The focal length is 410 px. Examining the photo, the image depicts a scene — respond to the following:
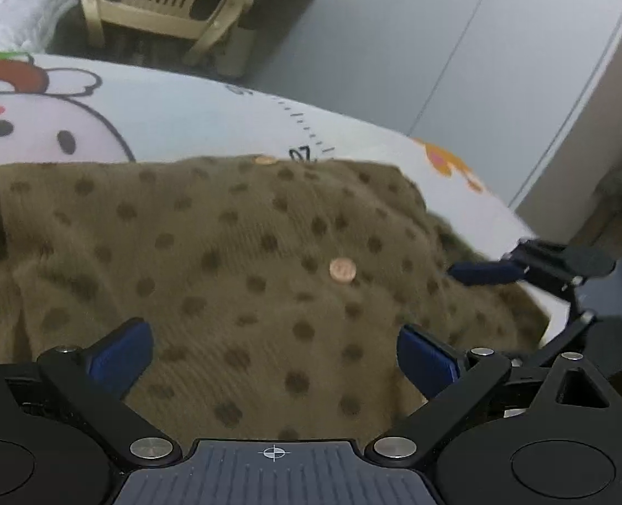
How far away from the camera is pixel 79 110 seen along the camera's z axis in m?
0.24

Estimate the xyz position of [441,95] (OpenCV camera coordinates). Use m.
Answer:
(0.350, -0.406, 0.992)

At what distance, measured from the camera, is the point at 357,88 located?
126.8cm

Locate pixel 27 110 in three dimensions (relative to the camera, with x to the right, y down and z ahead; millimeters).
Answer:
(-192, -95, 221)

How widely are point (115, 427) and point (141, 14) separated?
3.501 feet

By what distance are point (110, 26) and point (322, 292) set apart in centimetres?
102.8

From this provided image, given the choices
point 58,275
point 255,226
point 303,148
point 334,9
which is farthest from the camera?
point 334,9

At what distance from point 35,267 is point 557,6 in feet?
3.35

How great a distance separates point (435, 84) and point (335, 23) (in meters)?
0.57

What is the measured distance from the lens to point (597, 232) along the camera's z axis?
1.11m

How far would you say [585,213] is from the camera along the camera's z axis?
1.05 metres

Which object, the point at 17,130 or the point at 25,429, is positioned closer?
the point at 25,429

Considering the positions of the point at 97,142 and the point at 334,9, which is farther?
the point at 334,9

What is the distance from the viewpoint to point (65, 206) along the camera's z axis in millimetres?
144

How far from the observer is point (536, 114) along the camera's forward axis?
77.5cm

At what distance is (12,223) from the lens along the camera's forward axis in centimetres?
13.0

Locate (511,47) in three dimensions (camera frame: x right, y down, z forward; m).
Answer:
(0.484, -0.468, 0.801)

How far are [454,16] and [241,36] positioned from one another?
3.767 feet

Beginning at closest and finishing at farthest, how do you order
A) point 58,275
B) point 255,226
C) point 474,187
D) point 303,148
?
point 58,275, point 255,226, point 303,148, point 474,187

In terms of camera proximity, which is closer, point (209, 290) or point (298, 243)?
point (209, 290)

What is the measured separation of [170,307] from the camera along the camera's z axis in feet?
0.51

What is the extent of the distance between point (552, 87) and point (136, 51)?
41.97 inches

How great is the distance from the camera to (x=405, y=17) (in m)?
1.07
